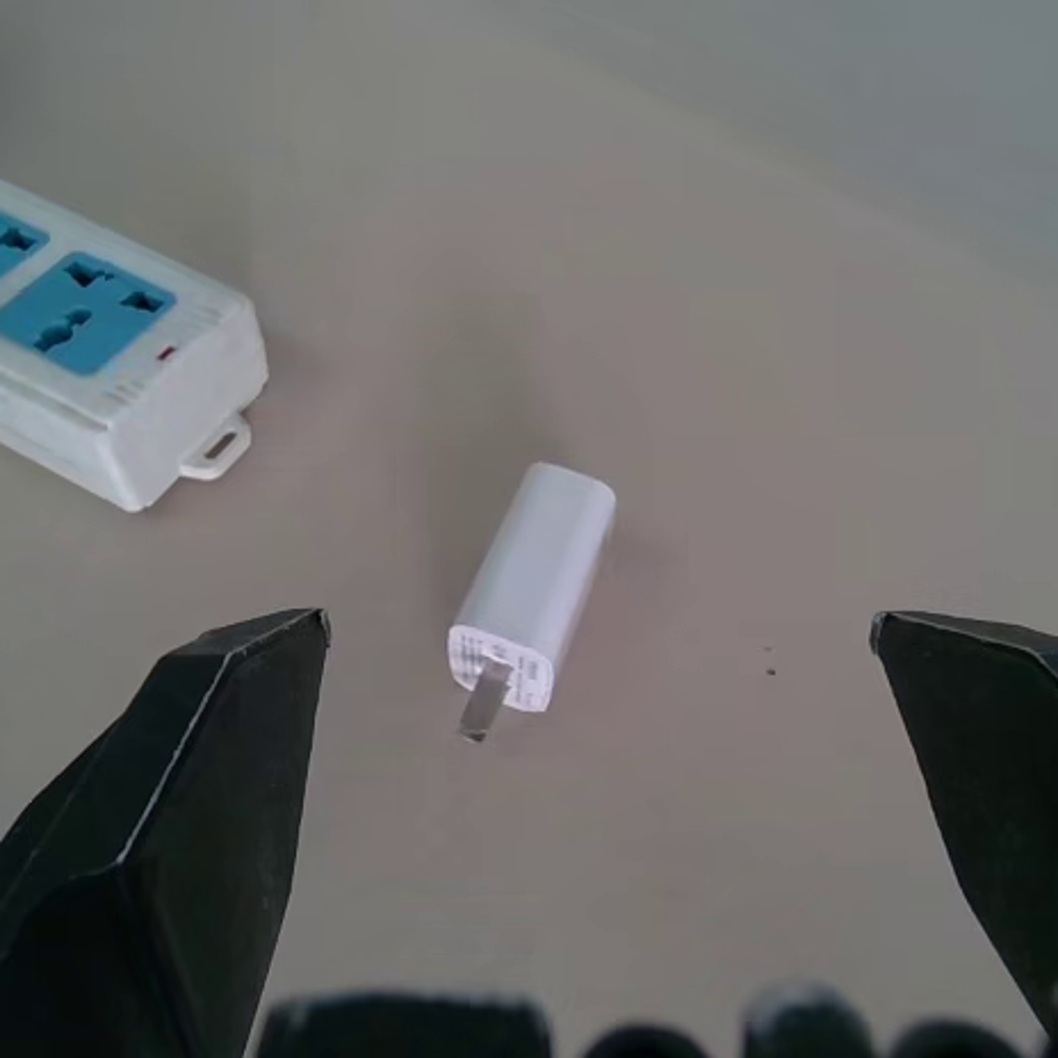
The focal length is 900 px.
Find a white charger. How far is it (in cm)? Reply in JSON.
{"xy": [514, 625], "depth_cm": 18.8}
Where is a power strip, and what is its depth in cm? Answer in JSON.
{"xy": [64, 340], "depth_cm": 21.2}
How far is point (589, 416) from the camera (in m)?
0.25
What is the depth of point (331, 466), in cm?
23.2
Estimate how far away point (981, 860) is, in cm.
8.2
